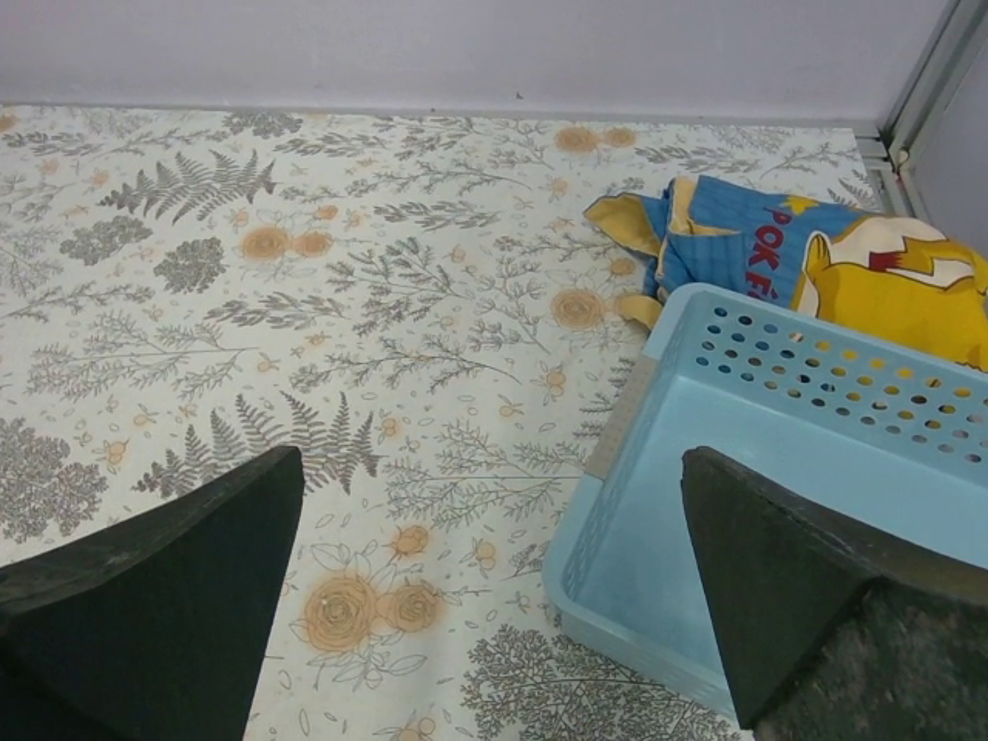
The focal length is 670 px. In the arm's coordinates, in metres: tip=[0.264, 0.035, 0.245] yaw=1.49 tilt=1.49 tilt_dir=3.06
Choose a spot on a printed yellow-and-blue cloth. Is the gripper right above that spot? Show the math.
Printed yellow-and-blue cloth: pixel (822, 255)
Going straight down, the gripper lands at: (514, 676)
Error right in the picture ≈ 0.220 m
Error up in the picture ≈ 0.266 m
Picture right, in the arm's axes = (cos(yaw), sin(yaw)) = (cos(1.49), sin(1.49)) = (0.081, 0.997)
Picture up, in the arm's axes = (-sin(yaw), cos(yaw)) = (-0.997, 0.081)
Move = error right × picture right + error up × picture up = 0.220 × (0.081, 0.997) + 0.266 × (-0.997, 0.081) = (-0.247, 0.241) m
Goal = tip + move = (0.264, 0.035) + (-0.247, 0.241) = (0.017, 0.276) m
Distance to move = √((-0.247)² + 0.241²) = 0.345 m
Lined up (within 0.02 m)? 0.345 ≥ 0.02, so no
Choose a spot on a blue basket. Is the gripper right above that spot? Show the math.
Blue basket: pixel (839, 363)
Going straight down, the gripper lands at: (514, 676)
Error right in the picture ≈ 0.190 m
Error up in the picture ≈ 0.154 m
Picture right, in the arm's axes = (cos(yaw), sin(yaw)) = (cos(1.49), sin(1.49)) = (0.081, 0.997)
Picture up, in the arm's axes = (-sin(yaw), cos(yaw)) = (-0.997, 0.081)
Move = error right × picture right + error up × picture up = 0.190 × (0.081, 0.997) + 0.154 × (-0.997, 0.081) = (-0.138, 0.202) m
Goal = tip + move = (0.264, 0.035) + (-0.138, 0.202) = (0.126, 0.237) m
Distance to move = √((-0.138)² + 0.202²) = 0.245 m
Lined up (within 0.02 m)? 0.245 ≥ 0.02, so no
